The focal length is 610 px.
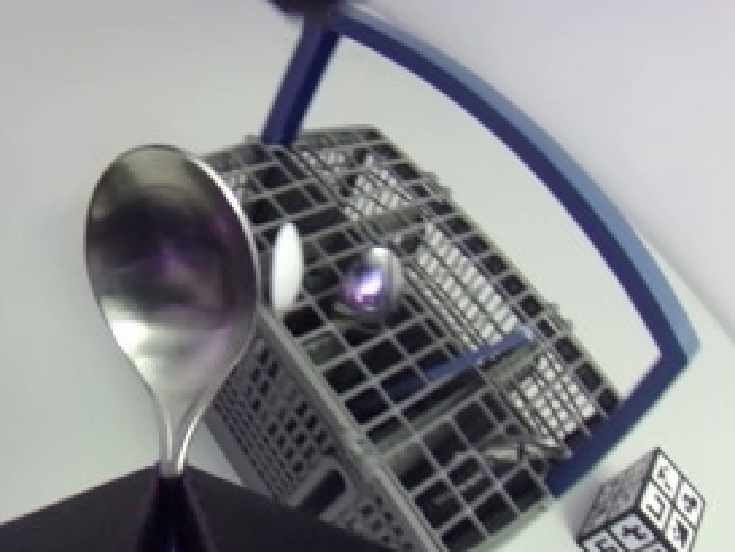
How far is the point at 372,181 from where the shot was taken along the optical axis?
0.332m

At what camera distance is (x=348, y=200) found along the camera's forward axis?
0.309 meters

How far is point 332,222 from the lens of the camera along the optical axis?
302mm

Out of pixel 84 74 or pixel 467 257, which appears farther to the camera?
pixel 84 74

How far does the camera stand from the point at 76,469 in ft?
0.917

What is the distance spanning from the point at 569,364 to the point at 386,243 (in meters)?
0.110

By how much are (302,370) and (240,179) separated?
10.9 centimetres

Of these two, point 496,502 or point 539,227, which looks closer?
point 496,502

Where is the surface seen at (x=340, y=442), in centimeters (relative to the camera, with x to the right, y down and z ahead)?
(-0.9, 6.3, 23.0)

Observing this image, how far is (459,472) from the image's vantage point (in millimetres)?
230

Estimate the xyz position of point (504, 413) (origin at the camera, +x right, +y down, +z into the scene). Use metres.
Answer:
(0.061, 0.057, 0.256)

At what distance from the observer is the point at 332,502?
0.257m

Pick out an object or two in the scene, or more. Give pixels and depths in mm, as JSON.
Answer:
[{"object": "basket", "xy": [378, 464], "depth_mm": 216}]

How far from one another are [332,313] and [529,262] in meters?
0.331

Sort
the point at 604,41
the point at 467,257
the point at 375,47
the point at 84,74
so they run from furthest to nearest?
the point at 604,41, the point at 84,74, the point at 467,257, the point at 375,47

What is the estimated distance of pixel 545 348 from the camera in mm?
296

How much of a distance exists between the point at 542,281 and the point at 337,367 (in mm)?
343

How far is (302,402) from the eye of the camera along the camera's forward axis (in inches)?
9.71
